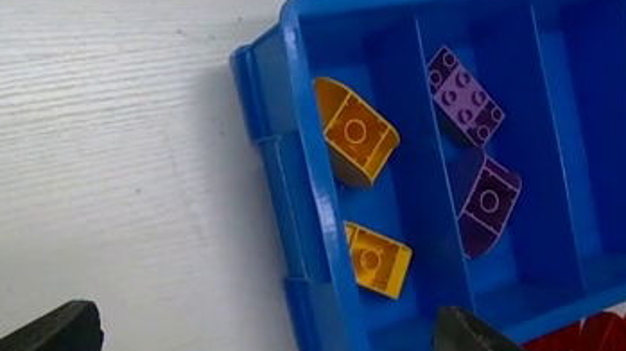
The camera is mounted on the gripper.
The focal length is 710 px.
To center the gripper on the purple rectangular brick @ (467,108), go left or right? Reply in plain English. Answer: Aligning the TCP with the purple rectangular brick @ (467,108) requires a shift to the right.
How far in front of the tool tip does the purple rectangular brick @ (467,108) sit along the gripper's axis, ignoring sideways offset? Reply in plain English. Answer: The forward distance from the fingertips along the gripper's axis to the purple rectangular brick @ (467,108) is 10.2 in.
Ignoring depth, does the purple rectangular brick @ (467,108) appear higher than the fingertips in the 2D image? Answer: Yes.
